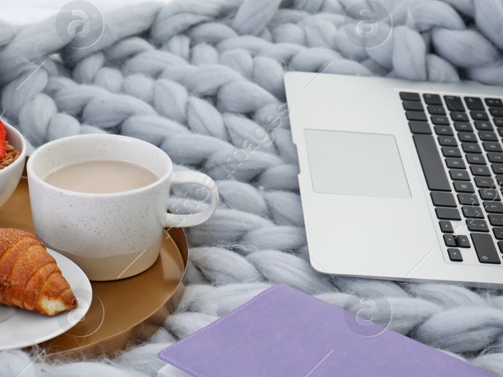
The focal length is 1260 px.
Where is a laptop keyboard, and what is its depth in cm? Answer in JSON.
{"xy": [491, 184], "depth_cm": 94.9}
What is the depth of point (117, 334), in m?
0.775
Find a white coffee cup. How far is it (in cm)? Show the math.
Pixel: (109, 215)
Endpoints: (31, 194), (208, 217)
Size in pixels = sqrt((208 - 31)^2 + (217 - 194)^2) = 178 px
True size ≈ 11.7 cm
Distance = focal length * true size / size in pixels = 1260 * 11.7 / 178 = 82.8 cm
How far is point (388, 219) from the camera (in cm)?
89.2
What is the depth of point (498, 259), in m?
0.863
